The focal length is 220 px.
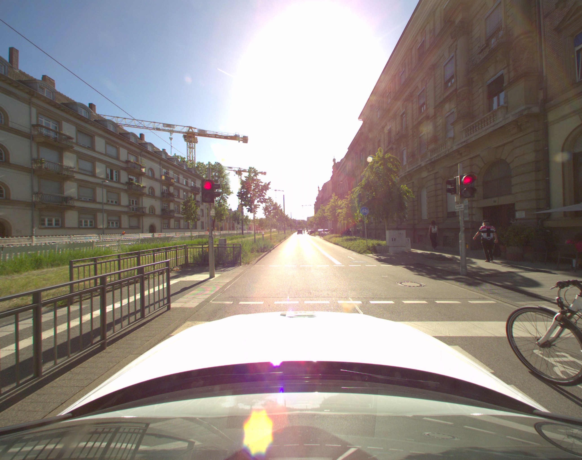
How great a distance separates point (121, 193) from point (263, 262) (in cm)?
3162

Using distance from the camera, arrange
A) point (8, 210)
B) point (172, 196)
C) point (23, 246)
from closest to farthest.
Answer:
point (23, 246) → point (8, 210) → point (172, 196)

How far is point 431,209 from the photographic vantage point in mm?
17069

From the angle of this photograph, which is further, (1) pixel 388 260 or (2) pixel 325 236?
(2) pixel 325 236

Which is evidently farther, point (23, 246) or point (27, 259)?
point (23, 246)

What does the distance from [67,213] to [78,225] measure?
1.71 meters

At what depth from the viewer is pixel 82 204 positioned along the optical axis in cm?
2530

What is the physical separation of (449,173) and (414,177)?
174 inches

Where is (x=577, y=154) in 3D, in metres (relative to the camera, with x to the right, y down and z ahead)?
(10.75, -2.78, 8.29)

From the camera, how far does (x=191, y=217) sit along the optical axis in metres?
26.6

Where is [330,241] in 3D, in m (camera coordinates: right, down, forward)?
(4.50, 1.56, 27.91)

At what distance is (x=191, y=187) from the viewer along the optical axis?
5026 cm

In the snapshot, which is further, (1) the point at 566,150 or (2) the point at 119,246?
(2) the point at 119,246

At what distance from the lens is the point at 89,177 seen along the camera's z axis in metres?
26.3

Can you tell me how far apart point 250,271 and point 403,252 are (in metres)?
9.97

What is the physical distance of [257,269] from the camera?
8536 mm

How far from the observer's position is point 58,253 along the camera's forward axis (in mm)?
11762

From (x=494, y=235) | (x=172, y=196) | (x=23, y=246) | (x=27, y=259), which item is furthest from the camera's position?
(x=172, y=196)

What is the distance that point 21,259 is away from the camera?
33.9 feet

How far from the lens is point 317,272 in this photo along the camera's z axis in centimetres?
789

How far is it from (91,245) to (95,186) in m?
17.7

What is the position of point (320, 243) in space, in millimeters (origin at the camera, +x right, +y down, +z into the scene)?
(2943, 1700, 24726)

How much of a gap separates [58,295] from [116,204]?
105 feet
